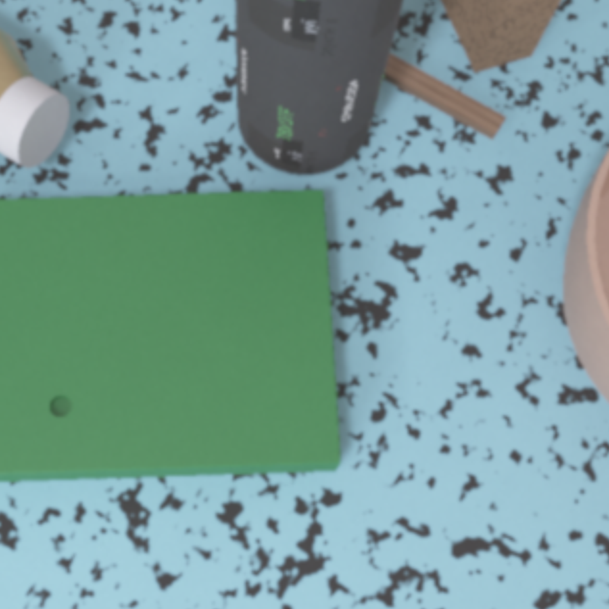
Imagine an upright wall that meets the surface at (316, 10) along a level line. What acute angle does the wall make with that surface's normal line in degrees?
90°
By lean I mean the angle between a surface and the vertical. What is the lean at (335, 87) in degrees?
0°
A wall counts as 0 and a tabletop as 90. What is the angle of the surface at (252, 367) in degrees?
90°
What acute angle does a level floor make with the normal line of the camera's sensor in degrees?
71°
